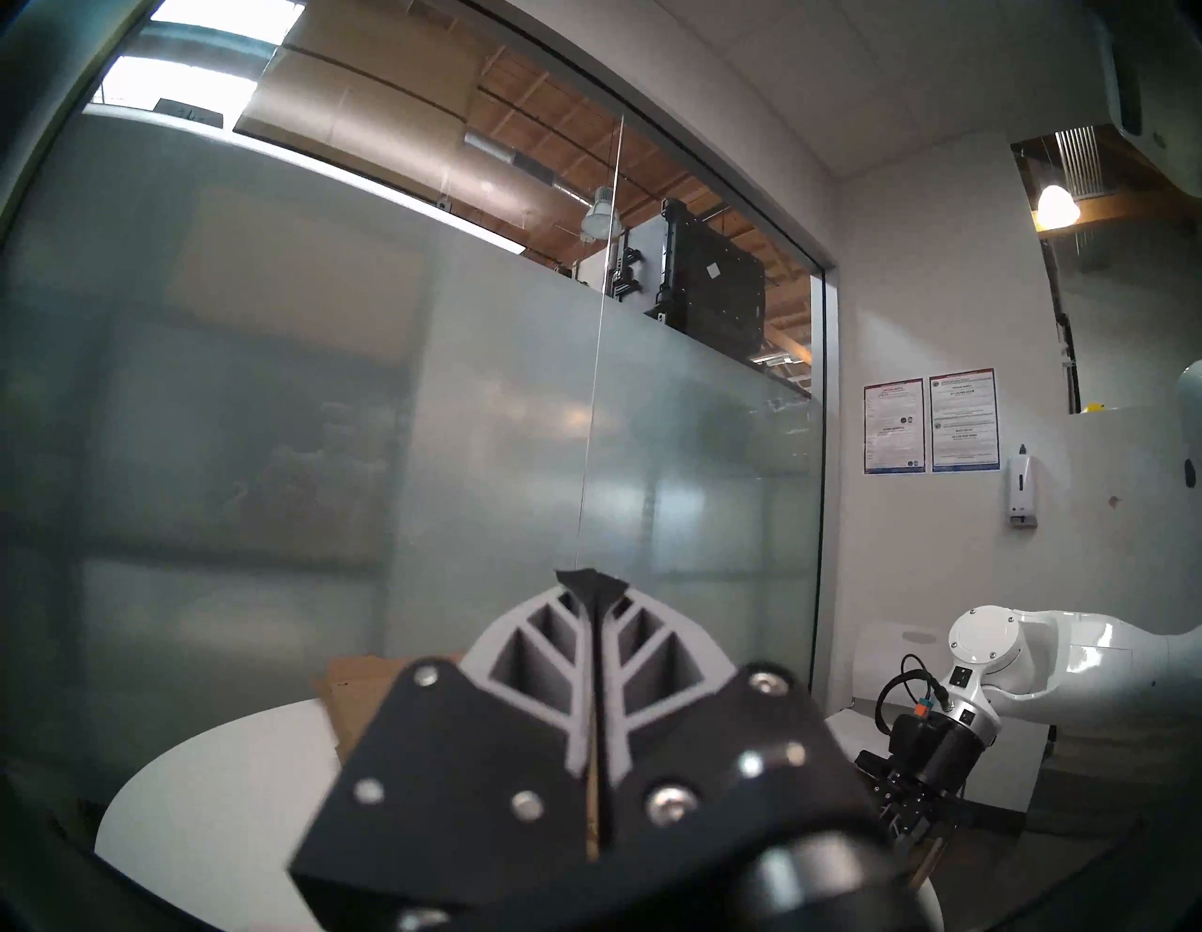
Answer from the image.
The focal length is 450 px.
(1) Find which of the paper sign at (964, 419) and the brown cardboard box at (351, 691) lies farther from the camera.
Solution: The paper sign
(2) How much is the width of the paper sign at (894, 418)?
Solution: 23.4 cm
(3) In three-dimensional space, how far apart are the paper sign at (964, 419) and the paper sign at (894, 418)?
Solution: 28.0 cm
